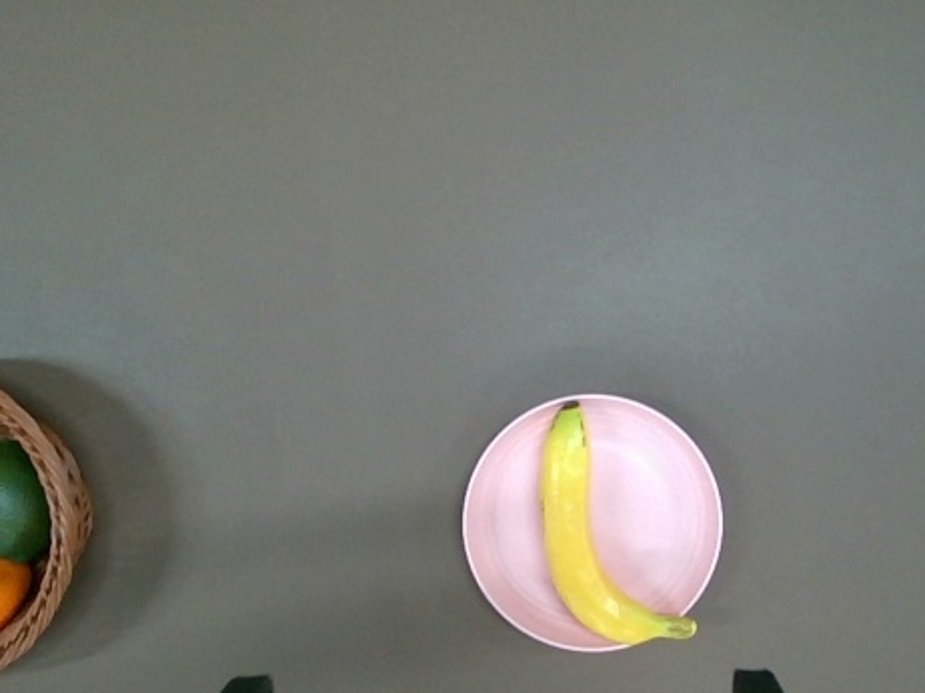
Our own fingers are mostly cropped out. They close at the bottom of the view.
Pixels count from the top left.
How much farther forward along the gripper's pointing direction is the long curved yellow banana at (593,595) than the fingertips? About 40.4 cm, forward only.
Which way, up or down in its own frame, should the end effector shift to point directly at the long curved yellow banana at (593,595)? It's down in the gripper's frame.
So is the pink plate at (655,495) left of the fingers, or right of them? Right.
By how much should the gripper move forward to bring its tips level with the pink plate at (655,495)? 43.1 cm forward.
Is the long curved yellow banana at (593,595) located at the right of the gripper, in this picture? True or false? true
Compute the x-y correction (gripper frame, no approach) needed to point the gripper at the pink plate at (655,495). It's 9.2 cm right and 6.2 cm down.
